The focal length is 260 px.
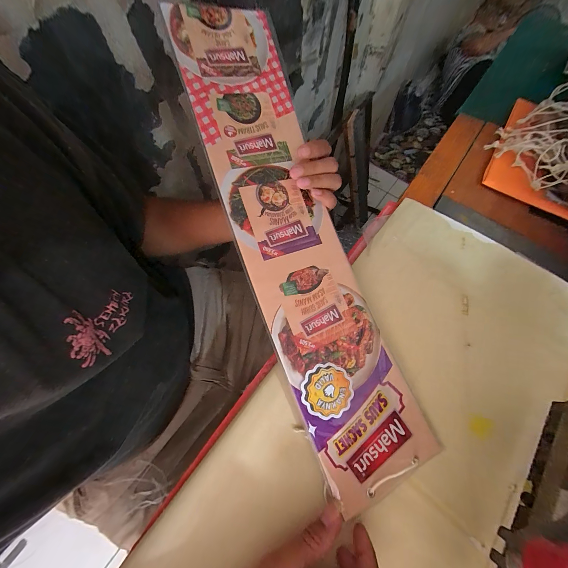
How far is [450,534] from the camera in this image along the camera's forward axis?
0.801ft

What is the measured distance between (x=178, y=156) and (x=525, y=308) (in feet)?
2.12

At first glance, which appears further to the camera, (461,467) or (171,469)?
(171,469)

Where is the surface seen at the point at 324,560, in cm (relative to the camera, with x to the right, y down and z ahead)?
(3.6, 24.8, 23.6)

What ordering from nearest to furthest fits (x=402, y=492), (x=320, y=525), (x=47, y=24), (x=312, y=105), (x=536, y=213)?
(x=320, y=525) < (x=402, y=492) < (x=47, y=24) < (x=536, y=213) < (x=312, y=105)

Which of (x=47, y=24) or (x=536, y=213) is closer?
(x=47, y=24)

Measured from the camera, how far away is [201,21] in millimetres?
281

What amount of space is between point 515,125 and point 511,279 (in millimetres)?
305

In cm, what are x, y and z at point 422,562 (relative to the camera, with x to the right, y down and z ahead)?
(12.6, 25.2, 23.7)

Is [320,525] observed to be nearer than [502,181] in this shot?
Yes

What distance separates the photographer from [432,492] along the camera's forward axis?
0.26 m

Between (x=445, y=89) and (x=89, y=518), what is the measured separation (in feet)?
7.08

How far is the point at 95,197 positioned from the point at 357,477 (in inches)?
18.23

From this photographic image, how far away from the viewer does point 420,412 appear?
0.28m

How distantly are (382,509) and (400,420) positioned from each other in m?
0.08

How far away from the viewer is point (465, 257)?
1.145 feet

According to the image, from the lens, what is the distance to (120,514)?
38.0 cm

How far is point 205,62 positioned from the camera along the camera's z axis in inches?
11.11

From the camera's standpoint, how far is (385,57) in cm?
85.6

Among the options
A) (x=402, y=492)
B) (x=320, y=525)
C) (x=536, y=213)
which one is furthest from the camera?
(x=536, y=213)

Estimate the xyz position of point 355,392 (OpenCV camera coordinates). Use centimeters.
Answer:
(7.6, 11.3, 27.2)

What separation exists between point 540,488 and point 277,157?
0.39 meters

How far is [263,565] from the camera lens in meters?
0.21
